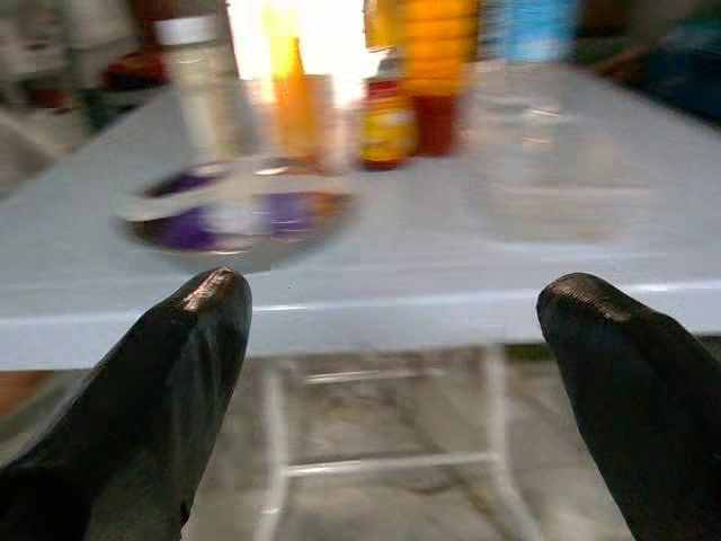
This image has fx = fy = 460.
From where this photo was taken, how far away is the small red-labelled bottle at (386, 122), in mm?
The camera is 379mm from the small red-labelled bottle at (386, 122).
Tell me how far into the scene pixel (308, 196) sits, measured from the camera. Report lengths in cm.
Looks like 32.2cm.
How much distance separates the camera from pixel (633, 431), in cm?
Pixel (633, 431) sits about 7.2cm away.
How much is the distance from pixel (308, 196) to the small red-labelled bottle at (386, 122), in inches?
Straight line: 4.3in.
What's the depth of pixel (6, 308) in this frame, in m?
I'd estimate 0.279m.
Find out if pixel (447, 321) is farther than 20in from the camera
No.
